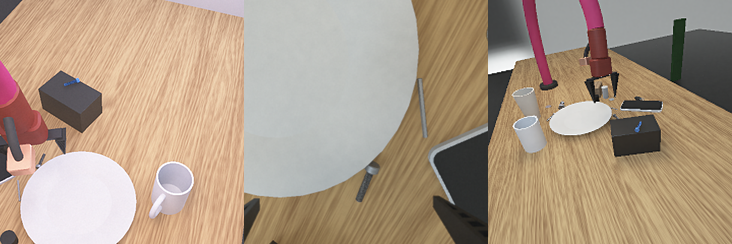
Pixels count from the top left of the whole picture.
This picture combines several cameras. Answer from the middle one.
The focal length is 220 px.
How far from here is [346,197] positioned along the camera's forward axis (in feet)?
0.64

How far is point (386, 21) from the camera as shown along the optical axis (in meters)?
0.14

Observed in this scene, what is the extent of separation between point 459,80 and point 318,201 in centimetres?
14.8

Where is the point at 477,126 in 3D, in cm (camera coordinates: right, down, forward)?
(8.1, 0.3, 17.5)

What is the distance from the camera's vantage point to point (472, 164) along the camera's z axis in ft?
0.57

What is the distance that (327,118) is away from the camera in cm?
16.7

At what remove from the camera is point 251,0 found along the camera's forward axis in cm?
14.1

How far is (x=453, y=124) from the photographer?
17.5 centimetres

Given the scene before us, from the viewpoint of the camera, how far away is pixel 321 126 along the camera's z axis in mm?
169

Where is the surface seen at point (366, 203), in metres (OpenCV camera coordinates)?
(-0.001, 0.068, 0.195)

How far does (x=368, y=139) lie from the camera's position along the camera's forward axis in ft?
0.53
